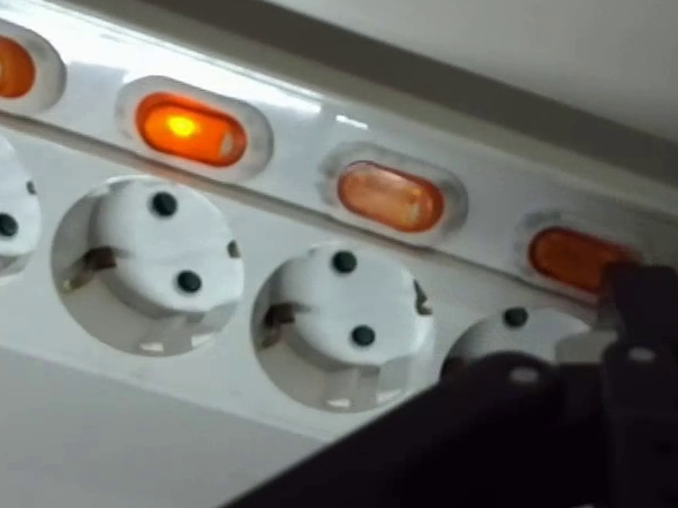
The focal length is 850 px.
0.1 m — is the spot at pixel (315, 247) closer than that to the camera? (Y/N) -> N
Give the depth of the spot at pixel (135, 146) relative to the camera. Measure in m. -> It's roughly 0.182 m from the lens.
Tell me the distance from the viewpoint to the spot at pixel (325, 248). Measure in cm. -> About 18.2 cm.
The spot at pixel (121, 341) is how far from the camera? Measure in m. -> 0.196 m, roughly.
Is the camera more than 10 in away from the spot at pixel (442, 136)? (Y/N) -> N
